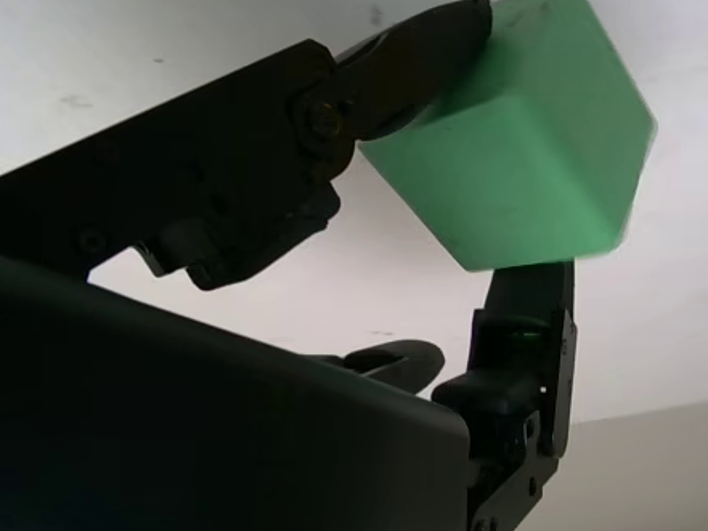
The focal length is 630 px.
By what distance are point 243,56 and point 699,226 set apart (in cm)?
24.1

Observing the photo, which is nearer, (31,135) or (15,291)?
(15,291)

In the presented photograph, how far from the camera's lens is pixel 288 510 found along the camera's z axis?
0.225ft

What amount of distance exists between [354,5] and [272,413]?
0.538 feet

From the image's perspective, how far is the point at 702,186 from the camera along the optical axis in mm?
282

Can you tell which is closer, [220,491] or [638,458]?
[220,491]

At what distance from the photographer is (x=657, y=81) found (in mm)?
230

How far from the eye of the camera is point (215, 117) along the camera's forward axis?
0.08m

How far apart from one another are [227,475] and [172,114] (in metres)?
0.04

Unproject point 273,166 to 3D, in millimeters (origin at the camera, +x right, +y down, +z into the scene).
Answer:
(-11, -14, 88)

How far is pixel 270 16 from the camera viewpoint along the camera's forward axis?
7.92 inches

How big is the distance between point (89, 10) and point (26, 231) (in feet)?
0.51

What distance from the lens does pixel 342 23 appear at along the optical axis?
0.20 meters

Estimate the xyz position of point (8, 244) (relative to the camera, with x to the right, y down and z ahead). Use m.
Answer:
(-0.036, -0.002, 0.069)

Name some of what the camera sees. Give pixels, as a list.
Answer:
- green block [514, 161]

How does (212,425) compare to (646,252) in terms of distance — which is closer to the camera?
(212,425)

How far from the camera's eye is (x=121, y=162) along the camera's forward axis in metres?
0.08

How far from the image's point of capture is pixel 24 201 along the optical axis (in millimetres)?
70
